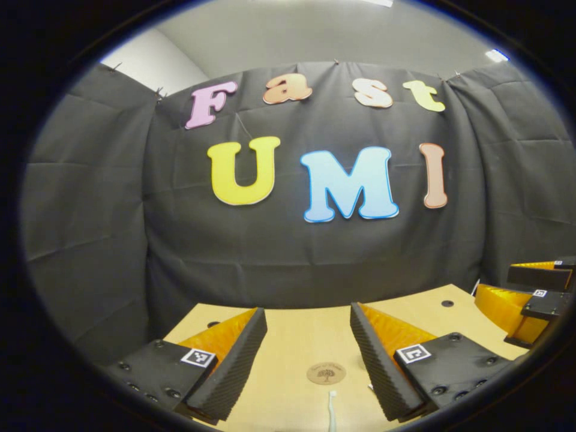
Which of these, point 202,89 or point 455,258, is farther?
point 202,89

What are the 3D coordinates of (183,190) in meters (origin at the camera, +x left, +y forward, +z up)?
(0.386, 0.631, 0.108)

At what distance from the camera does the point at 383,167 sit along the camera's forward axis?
544 millimetres

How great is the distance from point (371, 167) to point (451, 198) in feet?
1.139

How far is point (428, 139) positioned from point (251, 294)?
0.920 meters

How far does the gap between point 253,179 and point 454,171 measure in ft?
2.430

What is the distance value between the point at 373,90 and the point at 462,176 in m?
0.504

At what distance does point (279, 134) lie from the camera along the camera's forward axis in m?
0.584

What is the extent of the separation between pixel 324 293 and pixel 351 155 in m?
0.521

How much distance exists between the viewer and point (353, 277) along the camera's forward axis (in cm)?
57.6

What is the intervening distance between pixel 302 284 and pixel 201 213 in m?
0.438

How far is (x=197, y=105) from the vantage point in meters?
0.621

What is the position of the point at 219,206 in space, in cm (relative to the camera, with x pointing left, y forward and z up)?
(23.2, 61.7, 3.6)

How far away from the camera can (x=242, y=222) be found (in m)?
0.609

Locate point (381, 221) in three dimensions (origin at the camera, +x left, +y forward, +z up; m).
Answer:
(-0.297, 0.560, -0.019)

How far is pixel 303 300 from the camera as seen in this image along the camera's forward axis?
0.592 metres

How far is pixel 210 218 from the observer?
620mm

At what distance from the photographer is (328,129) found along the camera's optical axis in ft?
1.841

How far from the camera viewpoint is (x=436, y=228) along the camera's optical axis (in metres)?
0.539
